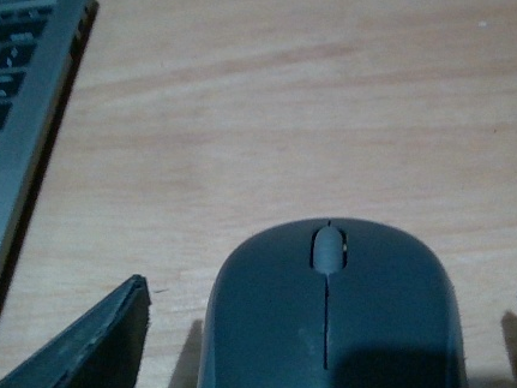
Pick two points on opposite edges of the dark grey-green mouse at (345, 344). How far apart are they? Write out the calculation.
Real size: about 5.0 cm
Edges: (203, 344), (461, 344)
Size in the image = 461 - 203 = 258 px
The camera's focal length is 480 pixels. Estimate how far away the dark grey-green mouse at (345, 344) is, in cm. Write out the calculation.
Depth = focal length * real size / size in the image = 480 * 5.0 / 258 = 9.3 cm
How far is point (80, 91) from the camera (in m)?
0.196
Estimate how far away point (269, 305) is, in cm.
9.5
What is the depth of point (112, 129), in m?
0.181
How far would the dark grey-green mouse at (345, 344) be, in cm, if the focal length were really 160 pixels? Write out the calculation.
Depth = focal length * real size / size in the image = 160 * 5.0 / 258 = 3.1 cm
